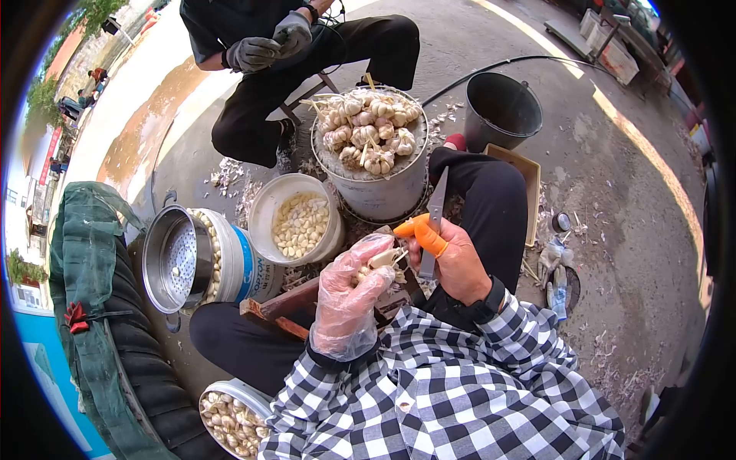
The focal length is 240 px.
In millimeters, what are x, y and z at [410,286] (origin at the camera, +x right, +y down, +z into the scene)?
(86, 114, 406)

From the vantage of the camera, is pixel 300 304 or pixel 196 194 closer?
pixel 300 304

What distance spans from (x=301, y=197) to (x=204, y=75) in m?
1.530

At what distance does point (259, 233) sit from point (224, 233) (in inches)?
5.66

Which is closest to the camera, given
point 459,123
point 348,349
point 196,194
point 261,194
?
point 348,349

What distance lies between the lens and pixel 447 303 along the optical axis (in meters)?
0.306

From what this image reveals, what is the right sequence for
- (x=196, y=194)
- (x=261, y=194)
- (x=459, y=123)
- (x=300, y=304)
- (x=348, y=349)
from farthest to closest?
(x=196, y=194), (x=459, y=123), (x=261, y=194), (x=300, y=304), (x=348, y=349)

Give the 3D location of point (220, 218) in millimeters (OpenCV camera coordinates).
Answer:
(-380, -9, 554)

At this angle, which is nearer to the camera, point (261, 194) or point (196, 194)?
point (261, 194)

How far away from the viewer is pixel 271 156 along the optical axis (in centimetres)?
78.0

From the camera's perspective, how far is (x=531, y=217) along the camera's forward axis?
628 millimetres

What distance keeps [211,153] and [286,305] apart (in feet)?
3.540

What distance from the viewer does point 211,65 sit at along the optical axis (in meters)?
0.469

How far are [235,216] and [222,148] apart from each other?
1.461ft

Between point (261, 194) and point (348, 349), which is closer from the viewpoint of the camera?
point (348, 349)

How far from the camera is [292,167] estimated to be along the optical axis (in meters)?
0.899

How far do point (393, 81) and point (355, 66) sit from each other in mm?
387

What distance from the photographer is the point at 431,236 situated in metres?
0.262

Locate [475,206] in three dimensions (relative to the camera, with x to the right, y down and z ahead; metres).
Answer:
(0.211, -0.029, 0.405)

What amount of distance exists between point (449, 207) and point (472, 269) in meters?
0.579

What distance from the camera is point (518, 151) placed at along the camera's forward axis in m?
0.813

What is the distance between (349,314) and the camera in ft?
0.766

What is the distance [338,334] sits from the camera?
24.6 centimetres
